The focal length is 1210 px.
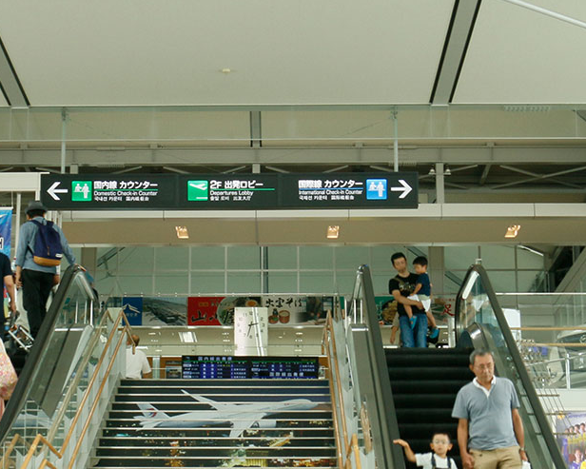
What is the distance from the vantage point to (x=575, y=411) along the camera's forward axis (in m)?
13.3

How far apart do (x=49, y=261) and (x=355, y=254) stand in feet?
51.9

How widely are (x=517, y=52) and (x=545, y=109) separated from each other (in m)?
1.20

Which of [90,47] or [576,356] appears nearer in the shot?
[90,47]

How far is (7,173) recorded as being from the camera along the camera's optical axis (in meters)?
17.9

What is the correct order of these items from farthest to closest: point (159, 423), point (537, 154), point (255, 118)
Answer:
point (537, 154) → point (159, 423) → point (255, 118)

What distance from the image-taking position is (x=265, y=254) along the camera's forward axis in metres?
27.7

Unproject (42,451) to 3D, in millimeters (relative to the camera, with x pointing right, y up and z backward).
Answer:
(-2015, -1742, -9566)

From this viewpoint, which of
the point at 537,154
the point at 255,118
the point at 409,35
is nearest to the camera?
the point at 409,35

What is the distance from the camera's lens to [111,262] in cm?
2743

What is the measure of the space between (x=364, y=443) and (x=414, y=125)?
107 inches

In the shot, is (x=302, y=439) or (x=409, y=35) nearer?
(x=409, y=35)

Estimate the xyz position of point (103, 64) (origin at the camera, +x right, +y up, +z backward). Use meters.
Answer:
(-1.37, 1.23, -8.77)

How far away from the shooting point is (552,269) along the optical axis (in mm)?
28651

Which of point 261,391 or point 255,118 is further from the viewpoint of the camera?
point 261,391

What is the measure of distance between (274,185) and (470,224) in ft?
34.1

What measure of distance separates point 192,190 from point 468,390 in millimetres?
5056

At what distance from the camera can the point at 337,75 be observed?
8.95 meters

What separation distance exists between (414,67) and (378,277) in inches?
755

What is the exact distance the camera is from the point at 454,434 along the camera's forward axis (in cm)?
1027

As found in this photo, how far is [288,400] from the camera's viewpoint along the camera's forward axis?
1362cm

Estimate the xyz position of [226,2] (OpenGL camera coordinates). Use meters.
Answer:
(-0.43, 1.50, -7.89)

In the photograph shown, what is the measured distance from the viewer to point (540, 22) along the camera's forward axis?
26.5ft
